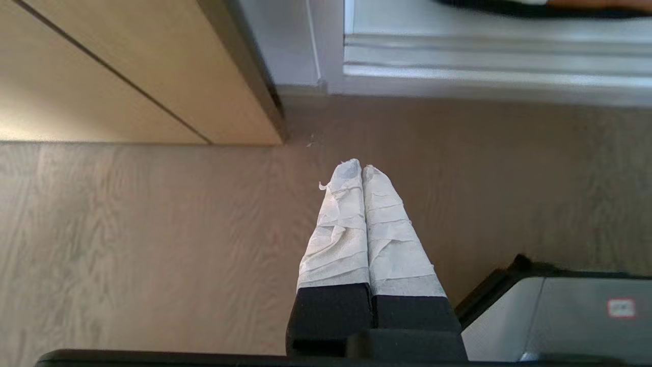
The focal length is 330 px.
| the tan wood panel seen at column 128, row 72 distance from lens | 41.2 centimeters |
| the point at column 490, row 76 depth from viewpoint | 67.1 centimeters |
| the point at column 36, row 268 z-depth | 70.1 centimeters |
| range the point at column 305, row 89 to the tan wood panel seen at column 128, row 72 | 34.7 centimeters |
| the point at column 485, row 330 vs the point at column 305, row 89 farther | the point at column 305, row 89 |
